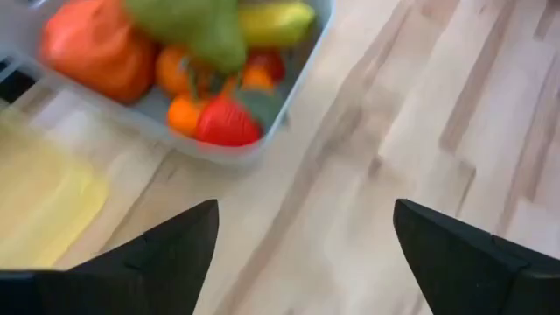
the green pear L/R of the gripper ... Left
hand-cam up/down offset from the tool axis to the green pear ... 7.4 centimeters up
